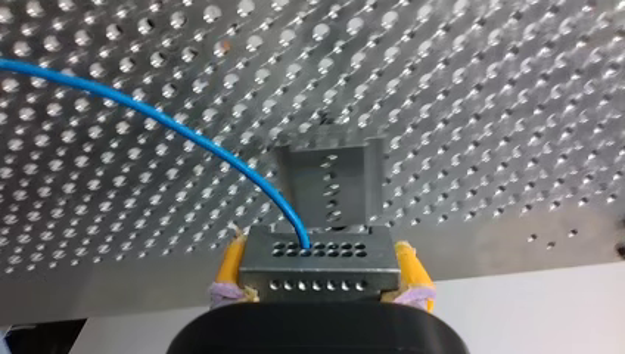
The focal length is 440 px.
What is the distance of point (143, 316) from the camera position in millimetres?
406

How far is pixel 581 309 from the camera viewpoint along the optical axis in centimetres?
54.5

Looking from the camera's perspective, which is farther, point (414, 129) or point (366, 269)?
point (414, 129)

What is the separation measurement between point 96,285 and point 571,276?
52.2cm

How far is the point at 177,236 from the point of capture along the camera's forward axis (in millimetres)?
348

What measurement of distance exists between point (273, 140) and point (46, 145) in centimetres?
15.5

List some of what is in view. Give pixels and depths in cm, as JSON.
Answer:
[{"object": "desk", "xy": [547, 306], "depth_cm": 55.0}, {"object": "holder", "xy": [329, 177], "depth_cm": 17.3}, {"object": "connector", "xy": [317, 255], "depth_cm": 11.6}]

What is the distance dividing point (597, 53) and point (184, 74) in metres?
0.245

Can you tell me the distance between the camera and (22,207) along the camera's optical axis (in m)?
0.333

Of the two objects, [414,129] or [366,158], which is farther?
[414,129]

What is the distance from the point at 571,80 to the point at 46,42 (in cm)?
31.3

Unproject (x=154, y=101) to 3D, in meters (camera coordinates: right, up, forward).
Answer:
(-0.102, 0.056, 0.283)

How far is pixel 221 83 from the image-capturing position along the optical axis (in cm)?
27.4

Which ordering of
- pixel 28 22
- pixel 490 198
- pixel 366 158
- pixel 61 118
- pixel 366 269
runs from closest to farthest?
pixel 366 269 < pixel 366 158 < pixel 28 22 < pixel 61 118 < pixel 490 198

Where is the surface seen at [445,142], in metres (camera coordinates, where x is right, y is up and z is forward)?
(0.086, 0.031, 0.292)

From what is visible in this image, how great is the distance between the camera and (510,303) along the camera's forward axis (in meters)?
0.556

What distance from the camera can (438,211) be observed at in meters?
0.323

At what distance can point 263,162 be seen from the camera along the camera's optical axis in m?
0.305
